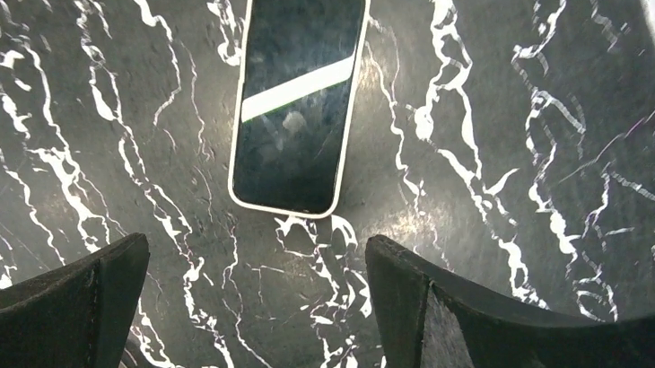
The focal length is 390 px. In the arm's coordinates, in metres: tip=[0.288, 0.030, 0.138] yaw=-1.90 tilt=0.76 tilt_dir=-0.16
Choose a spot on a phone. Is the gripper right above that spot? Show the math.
Phone: pixel (307, 15)
Where the gripper would land: (288, 201)
Gap right in the picture ~ 0.012 m
Gap up in the picture ~ 0.122 m
Picture right, in the arm's axes = (cos(yaw), sin(yaw)) = (cos(-1.90), sin(-1.90)) = (-0.323, -0.946)
Picture up, in the arm's axes = (-sin(yaw), cos(yaw)) = (0.946, -0.323)
Move = gap right * picture right + gap up * picture up = 0.012 * (-0.323, -0.946) + 0.122 * (0.946, -0.323) = (0.112, -0.051) m
Goal = tip + move = (0.288, 0.030) + (0.112, -0.051) = (0.400, -0.021) m
Length of the move = sqrt(0.112**2 + (-0.051)**2) = 0.123 m
Lined up (within 0.02 m)? 0.123 >= 0.02, so no
